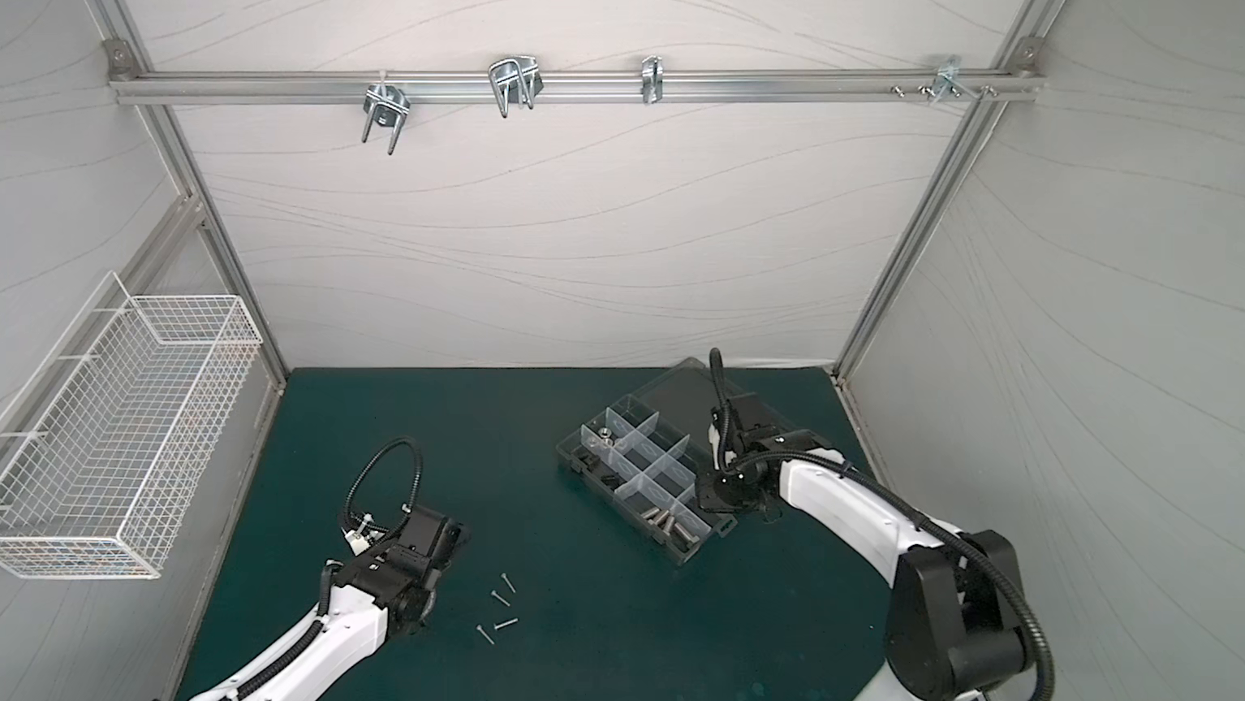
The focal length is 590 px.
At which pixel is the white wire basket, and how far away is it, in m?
(99, 469), 0.697 m
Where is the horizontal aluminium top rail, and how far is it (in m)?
(488, 85), 0.691 m
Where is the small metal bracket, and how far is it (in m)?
(653, 89), 0.803 m
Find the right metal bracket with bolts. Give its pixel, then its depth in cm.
(949, 80), 78.6 cm
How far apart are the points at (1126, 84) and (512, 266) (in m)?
0.84
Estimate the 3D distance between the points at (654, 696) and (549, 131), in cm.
83.7
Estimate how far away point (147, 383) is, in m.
0.78
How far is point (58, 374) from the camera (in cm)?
67.9
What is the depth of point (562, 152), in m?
0.92
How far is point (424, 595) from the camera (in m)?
0.64
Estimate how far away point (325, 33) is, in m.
0.80
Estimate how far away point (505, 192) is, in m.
0.97
